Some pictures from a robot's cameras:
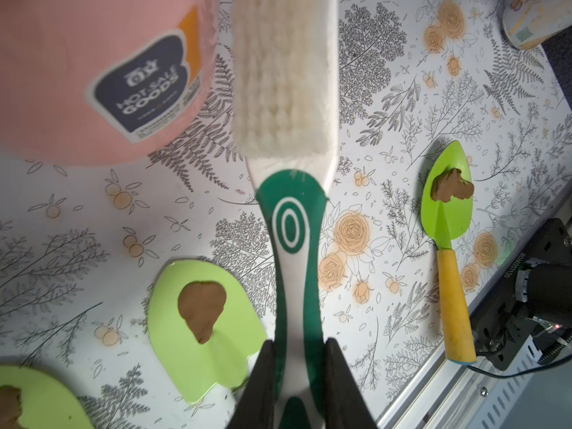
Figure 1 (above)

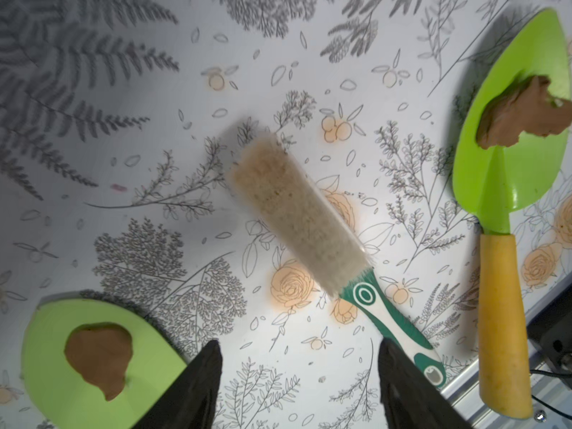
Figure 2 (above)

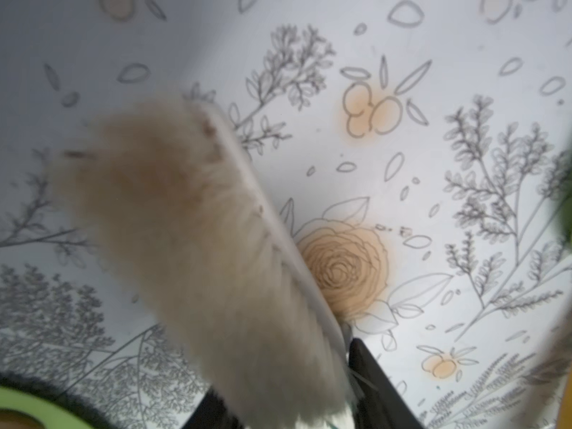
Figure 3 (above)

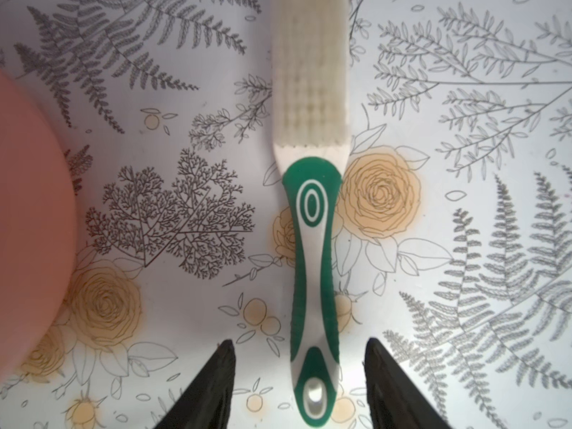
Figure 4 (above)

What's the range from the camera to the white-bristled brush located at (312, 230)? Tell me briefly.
The camera is 10.5 centimetres from the white-bristled brush located at (312, 230).
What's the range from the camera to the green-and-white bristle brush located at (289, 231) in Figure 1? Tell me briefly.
8.0 centimetres from the camera.
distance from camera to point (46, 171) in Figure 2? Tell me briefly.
I'd estimate 12.8 centimetres.
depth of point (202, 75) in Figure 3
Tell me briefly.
Depth: 6.4 centimetres.
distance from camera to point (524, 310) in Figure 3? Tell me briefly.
Around 9.6 centimetres.
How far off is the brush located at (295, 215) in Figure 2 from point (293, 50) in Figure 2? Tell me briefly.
Estimated: 8.2 centimetres.
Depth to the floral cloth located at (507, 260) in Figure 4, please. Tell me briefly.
It's about 10.8 centimetres away.
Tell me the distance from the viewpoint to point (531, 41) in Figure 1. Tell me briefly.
The depth is 28.9 centimetres.
